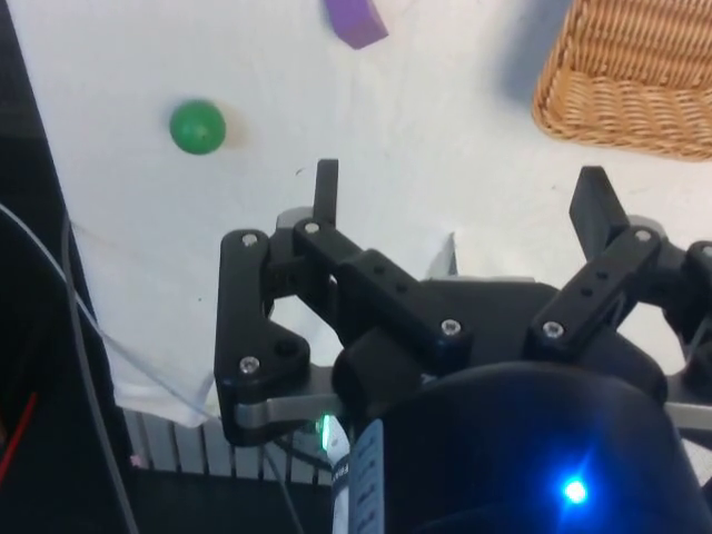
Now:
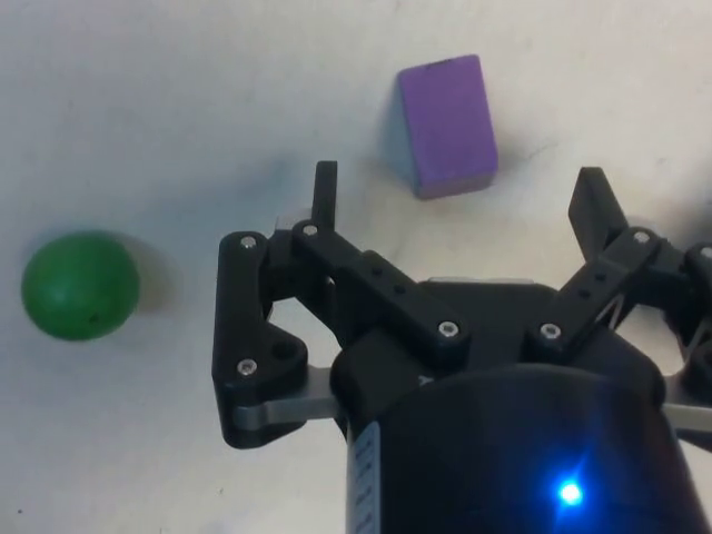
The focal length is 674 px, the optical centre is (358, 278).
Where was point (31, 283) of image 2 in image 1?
[173, 125]
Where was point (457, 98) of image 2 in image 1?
out of view
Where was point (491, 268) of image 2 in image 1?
[412, 88]
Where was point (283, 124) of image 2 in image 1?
[274, 22]
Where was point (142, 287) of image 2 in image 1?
[231, 133]
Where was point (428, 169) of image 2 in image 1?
[338, 27]
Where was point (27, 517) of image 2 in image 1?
[203, 306]
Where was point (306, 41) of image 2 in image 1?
out of view
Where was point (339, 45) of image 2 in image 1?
out of view
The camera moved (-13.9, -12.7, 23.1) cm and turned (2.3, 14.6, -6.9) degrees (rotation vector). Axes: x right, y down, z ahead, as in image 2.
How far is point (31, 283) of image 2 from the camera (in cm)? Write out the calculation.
Match in image 1: (173, 125)
Lens distortion: small
With the camera's turn undone = (173, 125) rotated by (-2.3, -14.6, 6.9) degrees = (-6, 104)
Parallax in y = 104 - 283 = -179 px
Pixels from centre = 104 - 278 = -174 px
Depth = (focal length · move down - pixels from centre · move ahead) / parallax = (674 · (-12.7) - (-174) · 23.1) / (-179) = (-8559.8 - (-4019.4)) / (-179) = -4540.4 / (-179) = 25.4 cm
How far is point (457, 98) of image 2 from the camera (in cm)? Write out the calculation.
Match in image 1: out of view, so can't triangulate
Depth ≈ 23.5 cm
